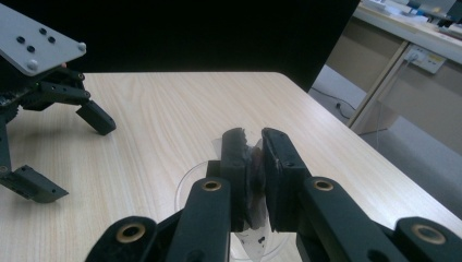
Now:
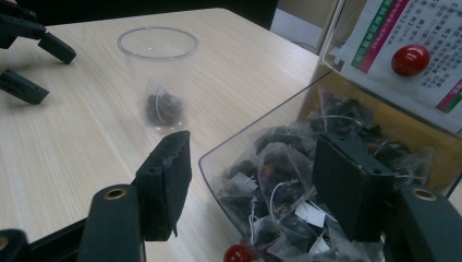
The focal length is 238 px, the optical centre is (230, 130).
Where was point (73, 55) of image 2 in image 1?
[112, 128]
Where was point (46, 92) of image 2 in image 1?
[64, 193]
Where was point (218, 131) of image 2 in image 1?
out of view
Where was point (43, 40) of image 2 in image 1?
[82, 108]
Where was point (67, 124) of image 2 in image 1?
[77, 247]
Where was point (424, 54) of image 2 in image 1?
out of view
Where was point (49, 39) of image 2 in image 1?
[90, 109]
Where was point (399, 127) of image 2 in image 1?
out of view
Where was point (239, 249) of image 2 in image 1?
out of view
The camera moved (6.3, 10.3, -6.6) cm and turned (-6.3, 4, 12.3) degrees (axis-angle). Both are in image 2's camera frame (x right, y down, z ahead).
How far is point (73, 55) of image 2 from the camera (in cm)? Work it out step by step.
Same point in image 1: (112, 128)
Lens distortion: small
Corrected for the turn = (112, 128) rotated by (6.3, -4, -12.3) degrees = (90, 129)
Shift in y = 129 - 55 = 74 px
Pixels from centre = 129 - 130 = -1 px
Depth = (focal length × move down - pixels from centre × move ahead) / shift = (238 × 10.3 - (-1) × (-6.6)) / 74 = (2451.4 - 6.6) / 74 = 2444.8 / 74 = 33.0 cm
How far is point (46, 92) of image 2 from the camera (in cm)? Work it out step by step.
Same point in image 1: (64, 193)
Lens distortion: small
Corrected for the turn = (64, 193) rotated by (6.3, -4, -12.3) degrees = (59, 204)
Shift in y = 204 - 92 = 112 px
Pixels from centre = 204 - 130 = 74 px
Depth = (focal length × move down - pixels from centre × move ahead) / shift = (238 × 10.3 - 74 × (-6.6)) / 112 = (2451.4 - (-488.4)) / 112 = 2939.8 / 112 = 26.2 cm
